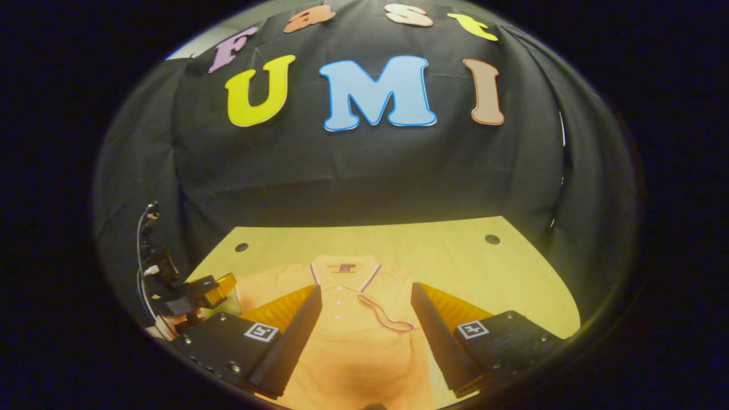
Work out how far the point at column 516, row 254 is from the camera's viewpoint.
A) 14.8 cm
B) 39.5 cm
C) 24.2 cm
B)
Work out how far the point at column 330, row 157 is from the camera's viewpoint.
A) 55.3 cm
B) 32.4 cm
A)
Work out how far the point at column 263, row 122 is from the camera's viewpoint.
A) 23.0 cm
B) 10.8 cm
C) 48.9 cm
C)
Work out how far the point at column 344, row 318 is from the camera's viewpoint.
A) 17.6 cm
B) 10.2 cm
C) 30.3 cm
C)
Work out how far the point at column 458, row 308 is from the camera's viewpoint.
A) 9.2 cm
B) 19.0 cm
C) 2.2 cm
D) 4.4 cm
A)
